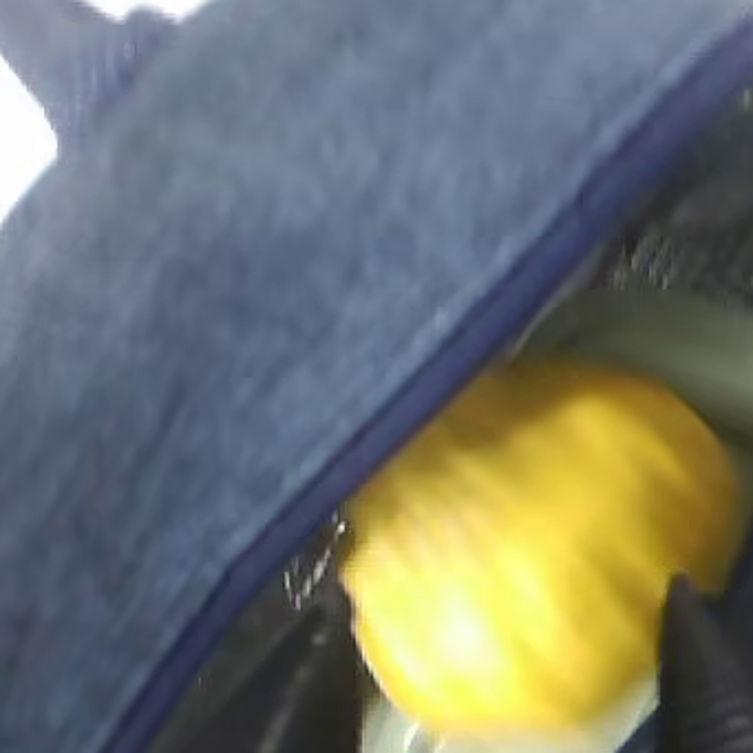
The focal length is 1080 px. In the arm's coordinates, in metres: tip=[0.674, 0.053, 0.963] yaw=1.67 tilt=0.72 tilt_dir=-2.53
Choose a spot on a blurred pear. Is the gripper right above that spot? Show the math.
Blurred pear: at (535, 539)
Where the gripper would land: (506, 670)
Error right in the image: about 0.004 m
Error up in the image: about 0.015 m
Image right, in the arm's axes = (cos(yaw), sin(yaw)) = (cos(1.67), sin(1.67)) = (-0.099, 0.995)
Image up, in the arm's axes = (-sin(yaw), cos(yaw)) = (-0.995, -0.099)
Move = error right * image right + error up * image up = 0.004 * (-0.099, 0.995) + 0.015 * (-0.995, -0.099) = (-0.015, 0.002) m
Target = tip + move = (0.674, 0.053) + (-0.015, 0.002) = (0.659, 0.055) m
Distance to move = sqrt((-0.015)^2 + 0.002^2) = 0.015 m
Lined up (within 0.02 m)? 0.015 < 0.02, so yes
